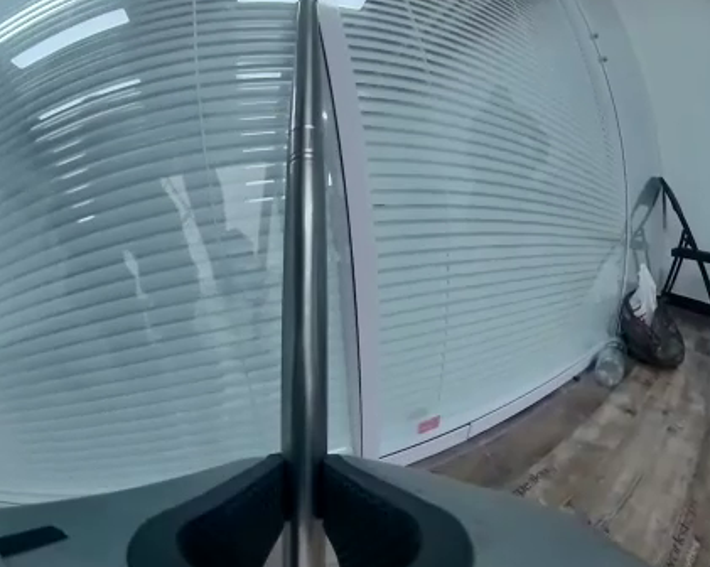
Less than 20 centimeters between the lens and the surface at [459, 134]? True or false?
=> False
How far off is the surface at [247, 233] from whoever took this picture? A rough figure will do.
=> It's 26 centimeters away.
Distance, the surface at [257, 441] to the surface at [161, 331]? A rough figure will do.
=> Around 20 centimeters.
